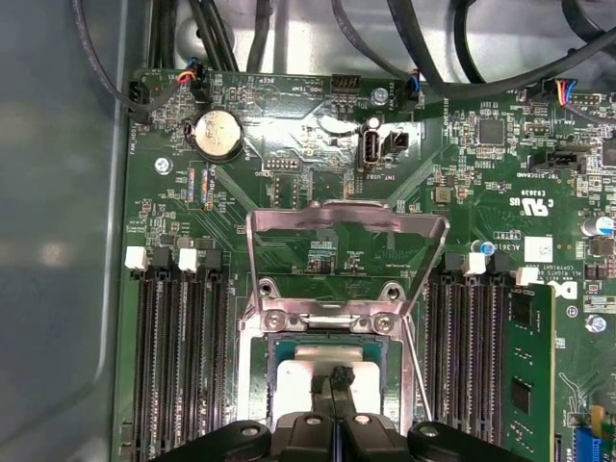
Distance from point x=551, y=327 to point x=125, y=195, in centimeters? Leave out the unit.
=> 18.0
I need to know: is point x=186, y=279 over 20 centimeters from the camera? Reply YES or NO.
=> NO
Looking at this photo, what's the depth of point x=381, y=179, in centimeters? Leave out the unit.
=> 17.2
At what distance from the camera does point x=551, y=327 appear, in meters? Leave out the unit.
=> 0.138
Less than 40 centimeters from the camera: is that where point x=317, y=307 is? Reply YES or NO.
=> YES
